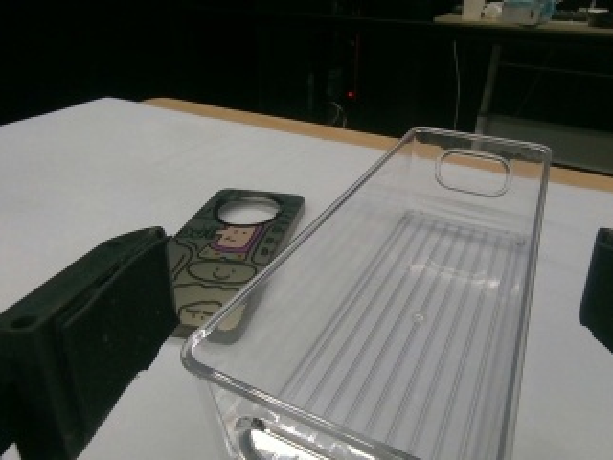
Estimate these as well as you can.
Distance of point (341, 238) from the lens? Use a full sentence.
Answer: In this image, the depth of point (341, 238) is roughly 23.4cm.
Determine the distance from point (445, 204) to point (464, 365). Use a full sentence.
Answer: distance from point (445, 204) to point (464, 365) is roughly 15.3cm
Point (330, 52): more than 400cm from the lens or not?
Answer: no
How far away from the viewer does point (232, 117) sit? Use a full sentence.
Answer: Looking through the camera, point (232, 117) is about 64.3cm away.
